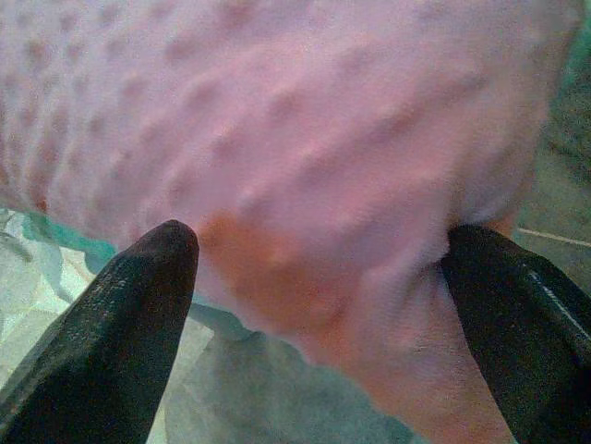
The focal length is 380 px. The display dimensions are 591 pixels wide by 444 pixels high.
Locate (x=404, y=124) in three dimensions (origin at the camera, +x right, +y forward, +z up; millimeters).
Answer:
(25, 85, 21)

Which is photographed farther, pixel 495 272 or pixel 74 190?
pixel 74 190

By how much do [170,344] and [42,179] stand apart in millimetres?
121

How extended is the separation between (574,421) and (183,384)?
0.627 meters

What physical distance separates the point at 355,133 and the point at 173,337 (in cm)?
6.1

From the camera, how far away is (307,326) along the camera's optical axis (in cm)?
11.1

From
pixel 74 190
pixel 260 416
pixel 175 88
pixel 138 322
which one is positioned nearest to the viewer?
pixel 138 322

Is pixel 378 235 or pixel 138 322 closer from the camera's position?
pixel 138 322

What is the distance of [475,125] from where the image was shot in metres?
0.087

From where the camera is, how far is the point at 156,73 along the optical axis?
11.7 cm

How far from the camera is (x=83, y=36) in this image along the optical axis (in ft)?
0.456

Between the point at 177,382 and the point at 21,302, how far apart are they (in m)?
0.458

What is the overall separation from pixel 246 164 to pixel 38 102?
0.380 feet

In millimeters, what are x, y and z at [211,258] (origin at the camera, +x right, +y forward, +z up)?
(-26, 117, -12)

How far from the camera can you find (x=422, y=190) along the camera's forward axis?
3.41 inches

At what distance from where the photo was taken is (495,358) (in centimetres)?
8.0

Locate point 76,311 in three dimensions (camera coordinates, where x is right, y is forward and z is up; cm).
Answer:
(-3.7, 6.4, -1.6)

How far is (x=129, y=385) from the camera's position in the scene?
0.064 metres

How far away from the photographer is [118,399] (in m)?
0.062

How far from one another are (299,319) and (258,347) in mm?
492

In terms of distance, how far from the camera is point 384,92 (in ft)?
0.280

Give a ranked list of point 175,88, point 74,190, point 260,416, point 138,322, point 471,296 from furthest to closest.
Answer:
point 260,416 → point 74,190 → point 175,88 → point 471,296 → point 138,322

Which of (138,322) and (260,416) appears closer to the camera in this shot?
(138,322)
